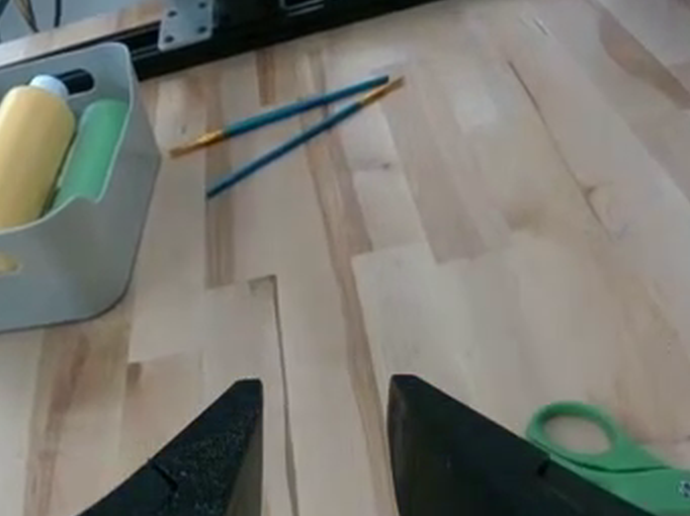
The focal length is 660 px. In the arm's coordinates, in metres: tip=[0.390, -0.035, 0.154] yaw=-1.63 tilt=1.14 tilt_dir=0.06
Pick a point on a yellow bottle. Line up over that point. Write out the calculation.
Yellow bottle: pixel (9, 179)
Going straight down, the gripper lands: below the picture
Error right in the picture ≈ -0.191 m
Error up in the picture ≈ 0.253 m
Picture right, in the arm's axes = (cos(yaw), sin(yaw)) = (cos(-1.63), sin(-1.63)) = (-0.059, -0.998)
Picture up, in the arm's axes = (-sin(yaw), cos(yaw)) = (0.998, -0.059)
Move = error right × picture right + error up × picture up = -0.191 × (-0.059, -0.998) + 0.253 × (0.998, -0.059) = (0.264, 0.176) m
Target = tip + move = (0.390, -0.035) + (0.264, 0.176) = (0.654, 0.141) m
Length of the move = √(0.264² + 0.176²) = 0.317 m
Lined up already (within 0.02 m)? 0.317 ≥ 0.02, so no
